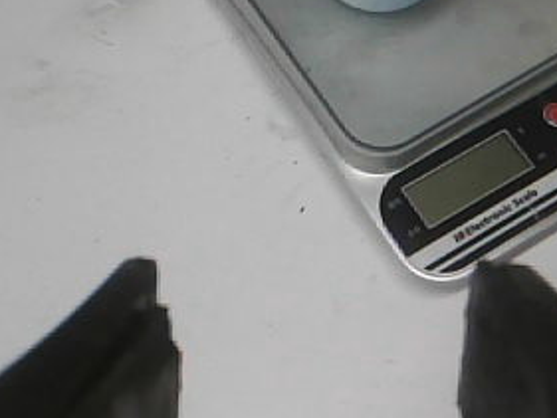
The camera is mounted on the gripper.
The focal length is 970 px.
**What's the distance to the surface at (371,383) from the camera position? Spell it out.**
thirty-nine centimetres

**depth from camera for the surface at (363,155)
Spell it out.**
thirty-nine centimetres

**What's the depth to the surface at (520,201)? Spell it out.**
thirty-nine centimetres

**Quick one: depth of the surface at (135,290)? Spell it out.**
eleven centimetres

